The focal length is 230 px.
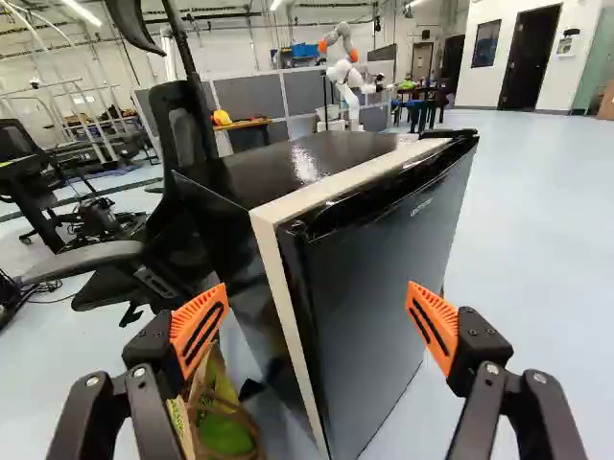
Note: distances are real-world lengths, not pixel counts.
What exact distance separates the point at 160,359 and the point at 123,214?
248.2cm

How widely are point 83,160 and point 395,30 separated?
823.1cm

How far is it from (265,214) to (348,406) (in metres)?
0.420

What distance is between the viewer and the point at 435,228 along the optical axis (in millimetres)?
427

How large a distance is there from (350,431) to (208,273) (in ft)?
1.845

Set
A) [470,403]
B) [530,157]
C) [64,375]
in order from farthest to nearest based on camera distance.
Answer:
[530,157], [64,375], [470,403]

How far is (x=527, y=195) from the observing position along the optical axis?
1933 mm

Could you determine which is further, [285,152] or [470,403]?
[285,152]

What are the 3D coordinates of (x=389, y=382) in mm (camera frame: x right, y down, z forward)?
(190, 370, 589)

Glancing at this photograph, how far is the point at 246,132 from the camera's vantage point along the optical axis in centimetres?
292.7

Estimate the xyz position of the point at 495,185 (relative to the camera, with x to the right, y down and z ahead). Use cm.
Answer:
(171.4, -52.7, 216.9)

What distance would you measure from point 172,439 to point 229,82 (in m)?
3.350

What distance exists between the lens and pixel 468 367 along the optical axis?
11.0cm

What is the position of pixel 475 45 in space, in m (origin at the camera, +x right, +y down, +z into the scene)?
(4.185, -5.154, 5.848)

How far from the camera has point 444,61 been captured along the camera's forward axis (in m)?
6.602

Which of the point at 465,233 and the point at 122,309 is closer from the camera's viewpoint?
the point at 122,309

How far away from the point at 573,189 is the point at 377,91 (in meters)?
2.113

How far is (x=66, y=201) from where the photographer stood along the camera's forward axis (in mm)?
3164

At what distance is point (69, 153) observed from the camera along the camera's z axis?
151.89 inches

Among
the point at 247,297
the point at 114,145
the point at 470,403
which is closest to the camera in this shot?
the point at 470,403

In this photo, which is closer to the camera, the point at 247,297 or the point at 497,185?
the point at 247,297

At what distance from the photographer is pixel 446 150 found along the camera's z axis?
387 millimetres

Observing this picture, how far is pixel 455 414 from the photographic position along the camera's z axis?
711 millimetres
